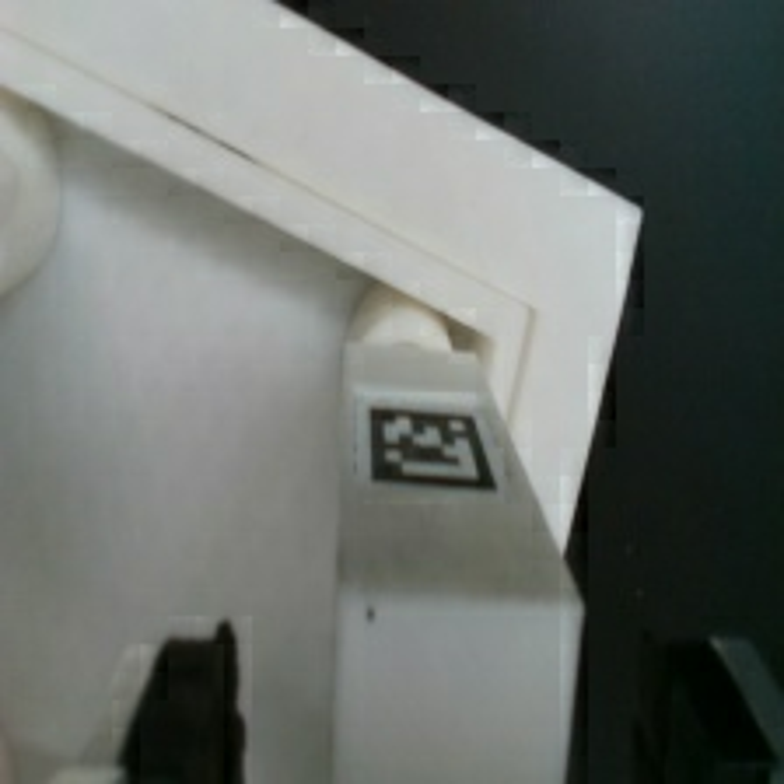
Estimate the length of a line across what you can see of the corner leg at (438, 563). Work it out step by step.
True size ≈ 2.9 cm
Edge pixels: (341, 563), (561, 563)
Size in pixels = 561 - 341 = 220 px
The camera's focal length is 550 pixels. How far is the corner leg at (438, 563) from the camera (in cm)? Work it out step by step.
Depth = focal length * true size / size in pixels = 550 * 2.9 / 220 = 7.2 cm
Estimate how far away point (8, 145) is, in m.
0.129
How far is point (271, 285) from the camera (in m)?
0.159
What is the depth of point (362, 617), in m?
0.065
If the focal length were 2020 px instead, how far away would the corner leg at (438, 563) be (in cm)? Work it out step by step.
Depth = focal length * true size / size in pixels = 2020 * 2.9 / 220 = 26.6 cm
